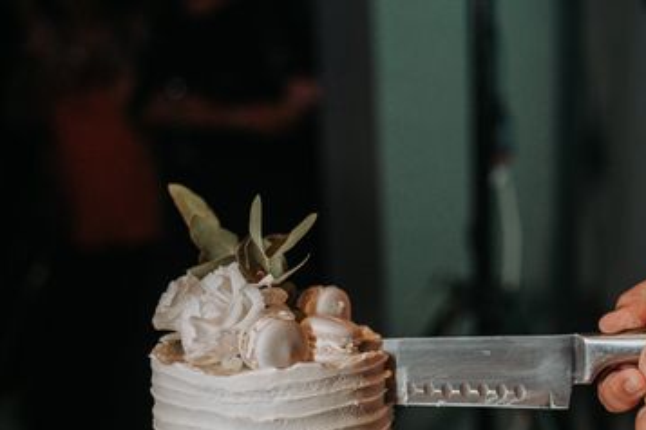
What is the distance between the large knife at [505, 367] and the white rose on cake at [212, 315], measured point to point in centimeters?
Around 20.6 cm.
How broad is the large knife in centimeters?
I'd say 4.4 cm.
Before I pick it up, is the white rose on cake at [212, 315] wider than 20 cm? Answer yes or no.
no
Find the distance between the white rose on cake at [212, 315] and the camera. Give it in centimeters.
113.0 cm or so.
